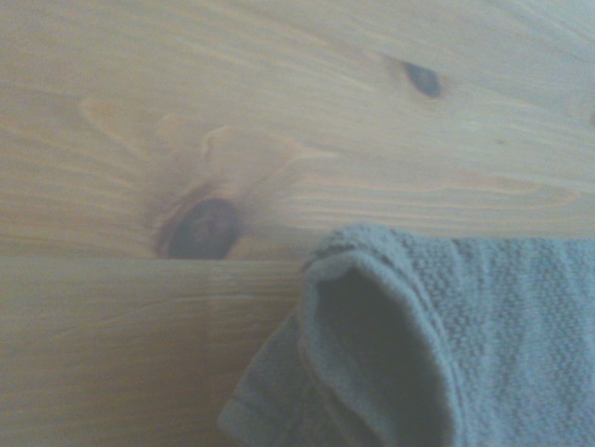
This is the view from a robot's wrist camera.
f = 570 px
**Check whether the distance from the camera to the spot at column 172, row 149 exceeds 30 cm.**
nope

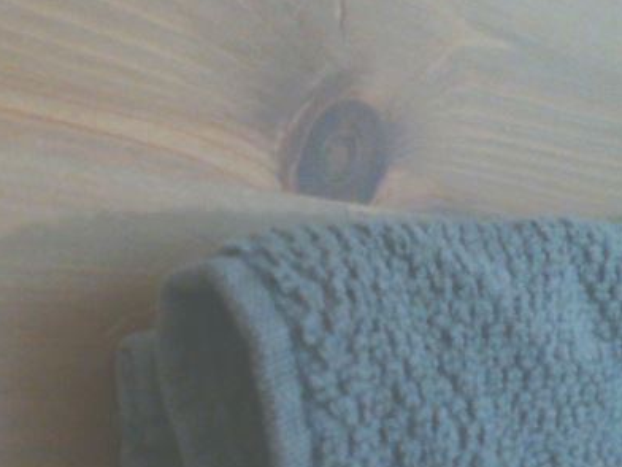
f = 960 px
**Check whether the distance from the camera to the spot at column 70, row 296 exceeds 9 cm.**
yep

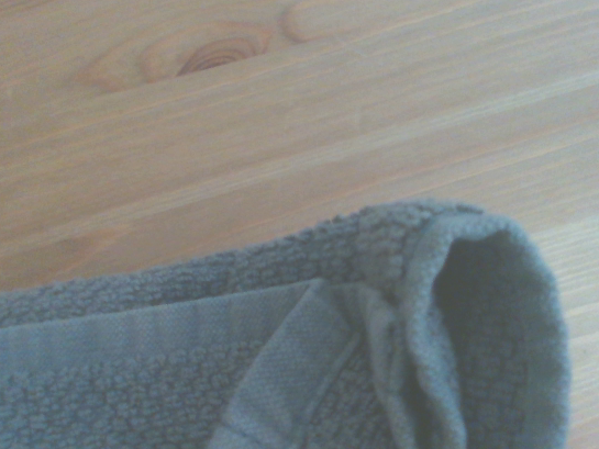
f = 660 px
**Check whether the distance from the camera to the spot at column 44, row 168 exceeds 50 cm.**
nope

